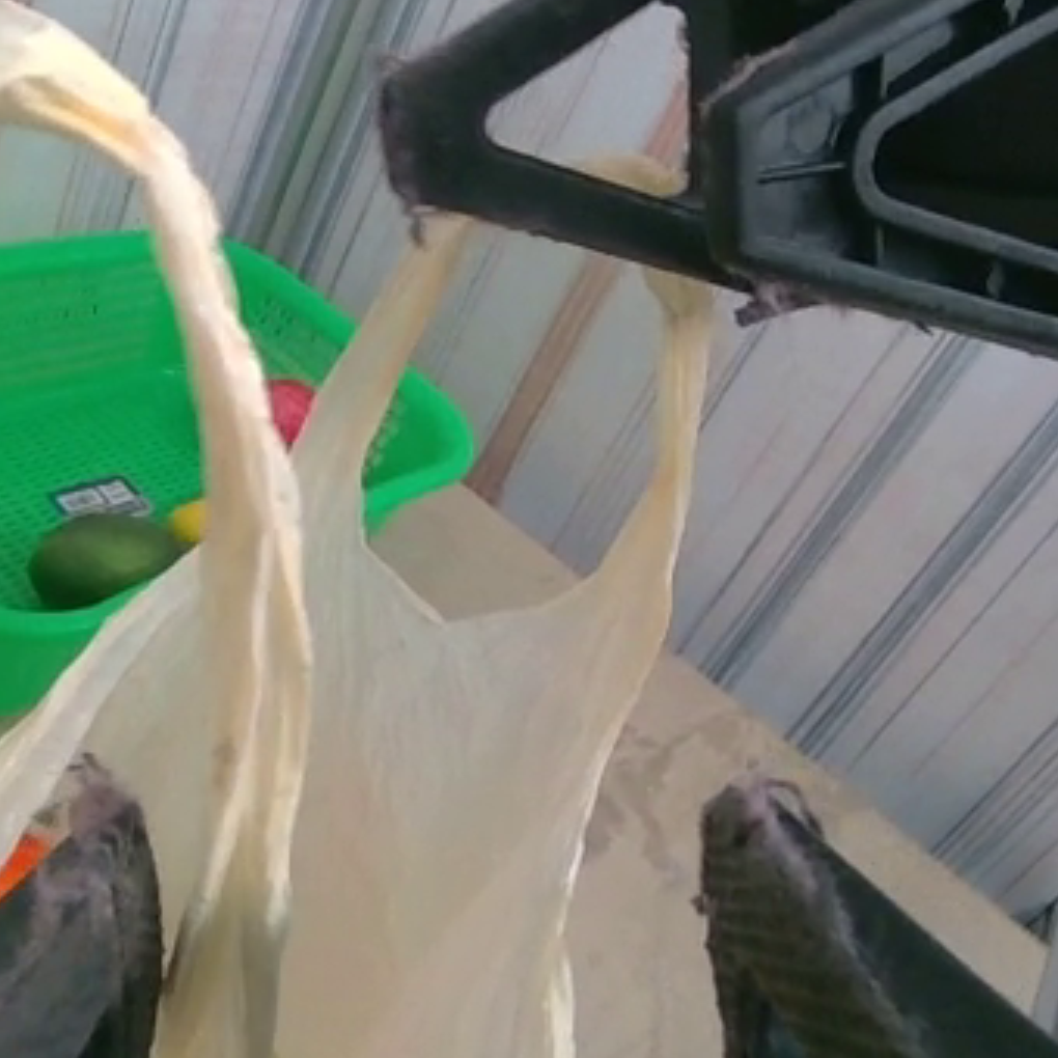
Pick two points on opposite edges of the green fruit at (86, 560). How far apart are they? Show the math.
Real span: about 6.8 cm
Endpoints: (33, 582), (166, 528)
Span in the image = sqrt((166 - 33)^2 + (582 - 528)^2) = 144 px
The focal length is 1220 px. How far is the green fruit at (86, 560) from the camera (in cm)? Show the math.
Distance = focal length * real span / span in the image = 1220 * 6.8 / 144 = 57.6 cm
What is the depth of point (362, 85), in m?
0.915
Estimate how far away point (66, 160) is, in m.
0.789
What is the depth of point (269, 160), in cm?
94.3
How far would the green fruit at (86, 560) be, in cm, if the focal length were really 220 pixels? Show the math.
Distance = focal length * real span / span in the image = 220 * 6.8 / 144 = 10.4 cm
